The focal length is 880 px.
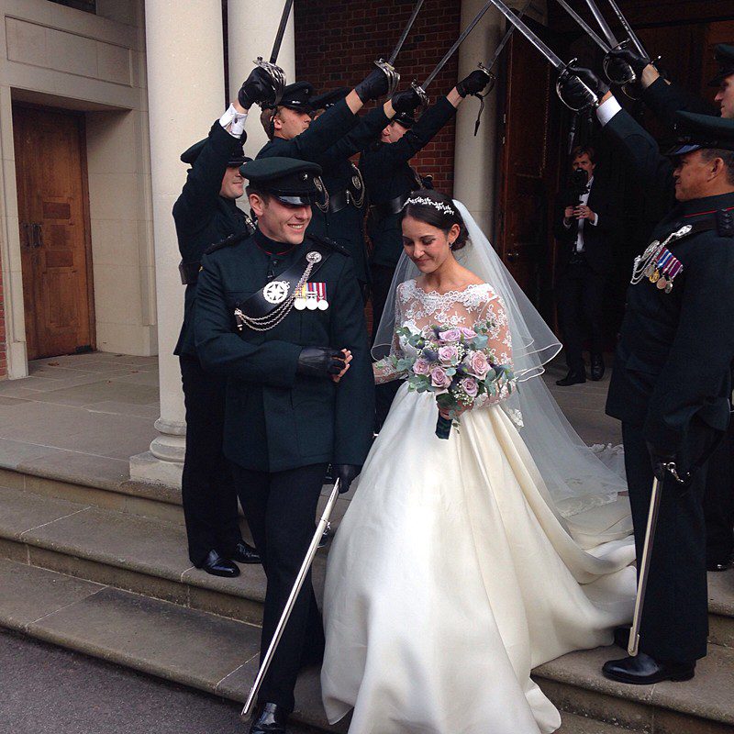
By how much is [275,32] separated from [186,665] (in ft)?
10.7

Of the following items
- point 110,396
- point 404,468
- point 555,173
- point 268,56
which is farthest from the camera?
point 555,173

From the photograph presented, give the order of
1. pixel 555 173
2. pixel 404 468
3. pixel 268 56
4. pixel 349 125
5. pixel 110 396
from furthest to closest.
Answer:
pixel 555 173
pixel 110 396
pixel 268 56
pixel 349 125
pixel 404 468

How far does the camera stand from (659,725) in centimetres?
315

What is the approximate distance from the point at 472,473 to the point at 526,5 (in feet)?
16.0

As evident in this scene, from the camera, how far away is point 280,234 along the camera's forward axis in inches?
126

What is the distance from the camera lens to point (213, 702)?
11.7 ft

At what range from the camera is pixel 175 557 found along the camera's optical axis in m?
4.44

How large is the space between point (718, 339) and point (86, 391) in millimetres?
5989

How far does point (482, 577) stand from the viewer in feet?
10.3

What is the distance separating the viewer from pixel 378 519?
3164 millimetres

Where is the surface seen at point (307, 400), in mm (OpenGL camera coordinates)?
(-215, -122, -3193)

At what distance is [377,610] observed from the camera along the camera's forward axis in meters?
2.97

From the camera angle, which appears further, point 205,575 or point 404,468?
point 205,575

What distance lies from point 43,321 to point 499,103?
5.10 metres

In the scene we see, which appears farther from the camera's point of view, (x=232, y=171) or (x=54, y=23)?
(x=54, y=23)

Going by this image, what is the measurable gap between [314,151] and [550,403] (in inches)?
66.9

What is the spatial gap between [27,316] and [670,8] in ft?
22.4

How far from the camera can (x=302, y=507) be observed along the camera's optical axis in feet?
10.4

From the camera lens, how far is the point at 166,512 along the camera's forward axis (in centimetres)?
491

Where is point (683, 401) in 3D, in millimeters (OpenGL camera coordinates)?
(1039, -113, -2881)

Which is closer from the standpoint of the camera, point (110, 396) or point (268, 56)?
point (268, 56)

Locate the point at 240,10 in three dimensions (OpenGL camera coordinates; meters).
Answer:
(-0.68, 1.93, -4.75)
